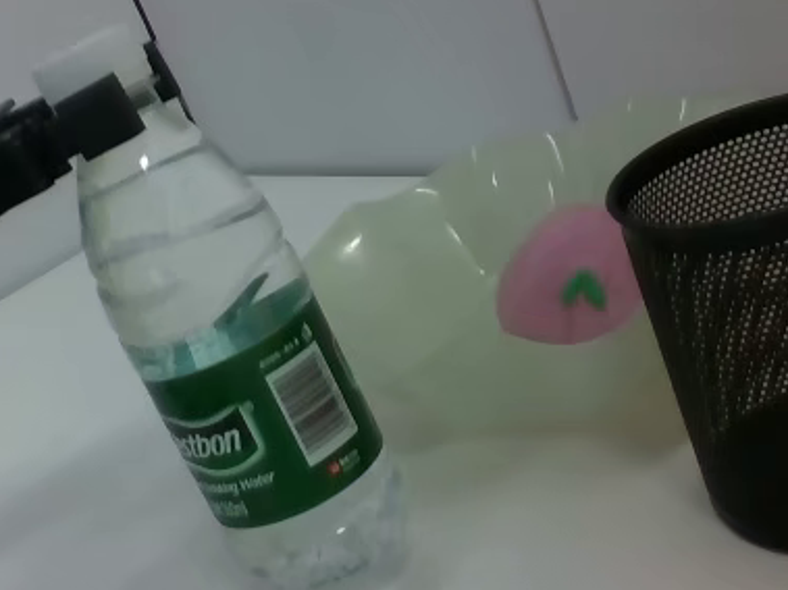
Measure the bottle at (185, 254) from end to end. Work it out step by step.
Real size ≈ 18.0 cm
Endpoints: (81, 45), (350, 582)
Apparent size = √((350 - 81)² + (582 - 45)²) = 601 px
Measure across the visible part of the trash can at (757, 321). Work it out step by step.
Real size ≈ 12.5 cm
Endpoints: (757, 102), (757, 543)
Apparent size = 543 - 102 = 441 px
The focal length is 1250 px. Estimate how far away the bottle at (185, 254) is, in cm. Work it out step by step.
Distance = focal length × real size / apparent size = 1250 × 18.0 / 601 = 37.4 cm
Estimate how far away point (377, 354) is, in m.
0.527
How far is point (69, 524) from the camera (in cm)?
55.1
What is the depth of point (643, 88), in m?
0.605
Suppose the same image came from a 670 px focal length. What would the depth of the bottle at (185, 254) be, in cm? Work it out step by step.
Distance = focal length × real size / apparent size = 670 × 18.0 / 601 = 20.1 cm
